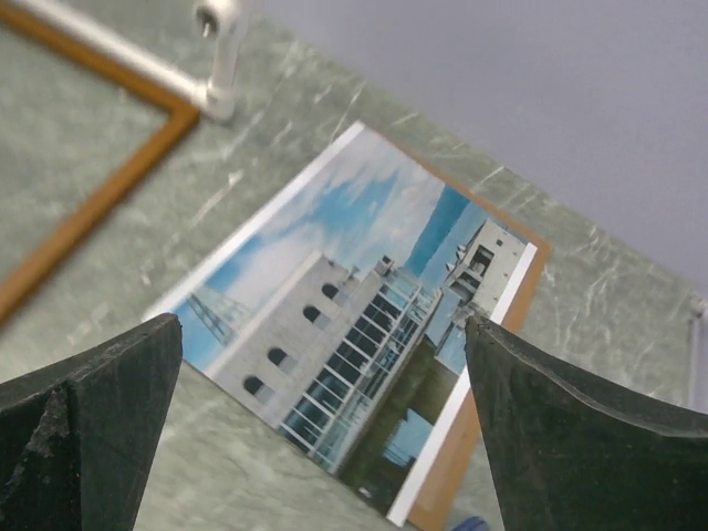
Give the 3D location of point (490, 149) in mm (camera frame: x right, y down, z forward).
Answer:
(201, -171, 715)

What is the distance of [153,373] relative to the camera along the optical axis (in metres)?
0.125

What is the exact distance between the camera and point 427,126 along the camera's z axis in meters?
0.711

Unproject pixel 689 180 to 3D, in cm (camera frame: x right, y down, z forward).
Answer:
(42.2, -10.7, 61.2)

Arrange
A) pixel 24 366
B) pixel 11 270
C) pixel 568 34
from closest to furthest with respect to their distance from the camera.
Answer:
pixel 24 366 < pixel 11 270 < pixel 568 34

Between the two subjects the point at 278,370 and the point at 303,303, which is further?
the point at 303,303

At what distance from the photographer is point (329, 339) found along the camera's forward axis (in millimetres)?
492

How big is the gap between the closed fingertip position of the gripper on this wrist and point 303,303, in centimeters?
35.7

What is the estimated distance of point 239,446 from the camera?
0.419 m

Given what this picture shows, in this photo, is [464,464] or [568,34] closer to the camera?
[464,464]

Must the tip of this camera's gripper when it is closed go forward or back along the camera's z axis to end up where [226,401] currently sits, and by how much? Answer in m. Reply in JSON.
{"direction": "forward", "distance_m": 0.286}

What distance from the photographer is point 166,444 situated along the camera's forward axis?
1.319ft

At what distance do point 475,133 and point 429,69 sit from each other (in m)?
0.114

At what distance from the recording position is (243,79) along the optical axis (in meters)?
0.648

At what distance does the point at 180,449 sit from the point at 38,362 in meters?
0.145

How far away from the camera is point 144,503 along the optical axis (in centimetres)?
37.6

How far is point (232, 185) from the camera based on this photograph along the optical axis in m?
0.556

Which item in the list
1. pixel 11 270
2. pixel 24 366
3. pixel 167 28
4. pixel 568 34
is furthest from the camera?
pixel 167 28

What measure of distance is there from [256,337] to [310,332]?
56mm

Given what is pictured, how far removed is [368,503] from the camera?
0.426 metres

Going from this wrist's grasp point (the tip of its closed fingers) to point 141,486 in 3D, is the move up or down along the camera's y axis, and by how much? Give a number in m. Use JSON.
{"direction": "down", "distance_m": 0.038}

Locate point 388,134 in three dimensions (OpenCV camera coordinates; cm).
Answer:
(4.8, -18.4, 67.6)

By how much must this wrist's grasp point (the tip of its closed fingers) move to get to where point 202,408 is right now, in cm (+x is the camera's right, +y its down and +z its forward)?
(-12.5, 11.0, 27.7)

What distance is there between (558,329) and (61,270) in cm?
55.3

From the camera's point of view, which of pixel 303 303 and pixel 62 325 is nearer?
pixel 62 325

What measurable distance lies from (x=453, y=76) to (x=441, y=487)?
516 mm

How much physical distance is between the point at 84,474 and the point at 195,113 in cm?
54.6
